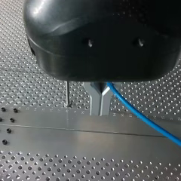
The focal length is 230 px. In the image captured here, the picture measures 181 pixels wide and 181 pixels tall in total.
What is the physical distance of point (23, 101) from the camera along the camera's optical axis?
0.588 meters

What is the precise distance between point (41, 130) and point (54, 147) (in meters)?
0.056

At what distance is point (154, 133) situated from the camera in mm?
545

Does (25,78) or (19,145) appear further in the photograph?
(25,78)

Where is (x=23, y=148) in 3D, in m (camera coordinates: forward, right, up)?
(0.496, -0.146, -0.127)

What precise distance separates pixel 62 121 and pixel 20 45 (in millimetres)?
341

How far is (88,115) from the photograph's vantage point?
568mm

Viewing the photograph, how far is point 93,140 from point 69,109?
10.6 centimetres

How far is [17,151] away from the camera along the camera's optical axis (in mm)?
489

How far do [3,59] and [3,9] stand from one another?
319mm

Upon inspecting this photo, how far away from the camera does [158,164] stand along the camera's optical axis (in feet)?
1.622

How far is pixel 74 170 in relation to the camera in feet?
1.538

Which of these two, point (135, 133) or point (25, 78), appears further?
point (25, 78)

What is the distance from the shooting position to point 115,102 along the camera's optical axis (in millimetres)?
605

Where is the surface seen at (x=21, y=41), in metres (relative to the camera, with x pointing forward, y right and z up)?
(0.768, -0.232, 0.166)

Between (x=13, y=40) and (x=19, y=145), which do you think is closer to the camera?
(x=19, y=145)

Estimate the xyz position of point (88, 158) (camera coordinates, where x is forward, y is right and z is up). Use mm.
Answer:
(489, -4, -146)

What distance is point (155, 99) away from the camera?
0.619 meters

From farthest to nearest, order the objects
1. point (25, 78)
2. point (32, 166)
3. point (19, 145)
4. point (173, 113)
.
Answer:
1. point (25, 78)
2. point (173, 113)
3. point (19, 145)
4. point (32, 166)

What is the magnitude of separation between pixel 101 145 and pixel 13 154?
0.193 meters

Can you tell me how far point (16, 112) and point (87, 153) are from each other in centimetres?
20.5

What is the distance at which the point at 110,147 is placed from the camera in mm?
511

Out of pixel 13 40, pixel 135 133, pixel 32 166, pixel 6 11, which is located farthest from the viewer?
pixel 6 11
